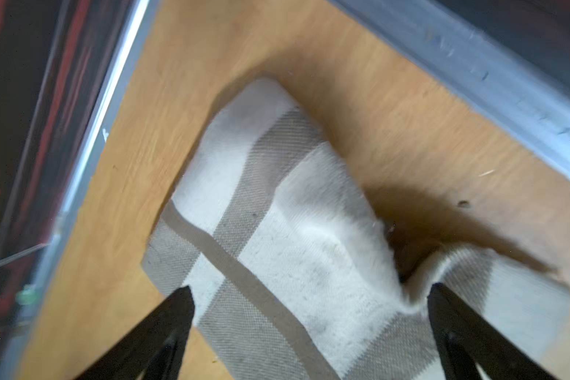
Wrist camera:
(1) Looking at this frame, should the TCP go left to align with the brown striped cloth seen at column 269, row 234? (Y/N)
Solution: Y
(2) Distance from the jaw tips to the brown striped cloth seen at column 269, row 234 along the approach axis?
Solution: 8.9 centimeters
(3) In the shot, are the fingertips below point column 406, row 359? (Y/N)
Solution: N
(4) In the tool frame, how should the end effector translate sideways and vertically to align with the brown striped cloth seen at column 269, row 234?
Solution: 2.7 centimeters left, 5.1 centimeters down
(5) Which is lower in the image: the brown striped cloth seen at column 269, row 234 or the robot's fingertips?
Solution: the robot's fingertips
